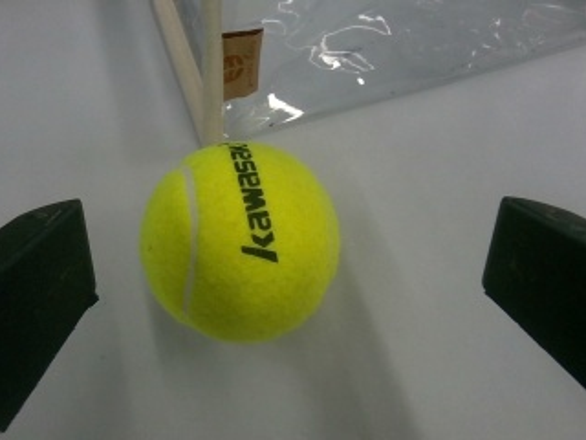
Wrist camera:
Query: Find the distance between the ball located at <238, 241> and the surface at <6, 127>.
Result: roughly 17.2 centimetres
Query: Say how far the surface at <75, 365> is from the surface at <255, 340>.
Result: About 8.3 centimetres.
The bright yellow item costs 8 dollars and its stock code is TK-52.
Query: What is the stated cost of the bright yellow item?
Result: The stated cost of the bright yellow item is 8 dollars.
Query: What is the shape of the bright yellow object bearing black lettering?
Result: The bright yellow object is round, like a sphere.
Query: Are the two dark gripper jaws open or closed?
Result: The two dark gripper jaws are open.
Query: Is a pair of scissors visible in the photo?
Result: No, there is no pair of scissors visible in the photo.
